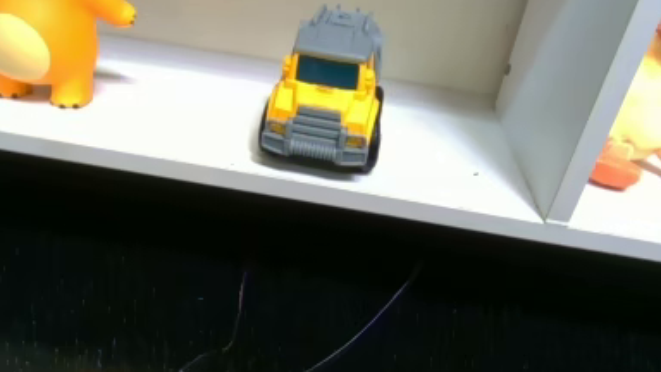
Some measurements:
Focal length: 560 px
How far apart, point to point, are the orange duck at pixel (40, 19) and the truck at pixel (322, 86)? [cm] ~15.6 cm
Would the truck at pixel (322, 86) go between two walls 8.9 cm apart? Yes.
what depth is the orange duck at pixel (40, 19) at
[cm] The orange duck at pixel (40, 19) sits about 29.6 cm away.
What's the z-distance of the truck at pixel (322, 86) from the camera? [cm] 28.6 cm or so.
